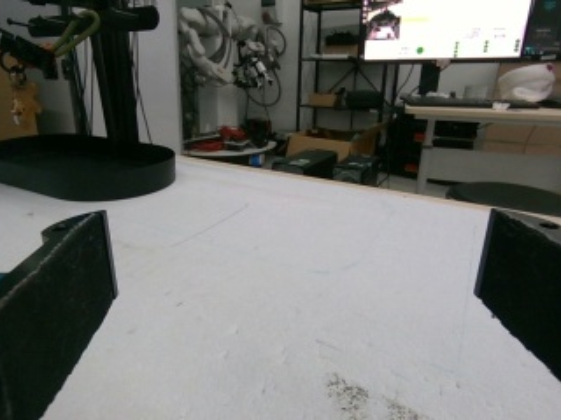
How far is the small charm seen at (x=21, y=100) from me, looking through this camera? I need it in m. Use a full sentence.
The depth at the small charm seen at (x=21, y=100) is 0.41 m.
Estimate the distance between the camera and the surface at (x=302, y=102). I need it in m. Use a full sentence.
The estimated depth of the surface at (x=302, y=102) from the camera is 3.53 m.
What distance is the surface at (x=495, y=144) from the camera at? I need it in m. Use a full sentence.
Relative to the camera, the surface at (x=495, y=144) sits at a depth of 2.13 m.
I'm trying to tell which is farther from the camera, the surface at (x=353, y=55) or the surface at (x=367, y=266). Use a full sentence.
Seen from the camera, of the surface at (x=353, y=55) and the surface at (x=367, y=266) the further one is the surface at (x=353, y=55).
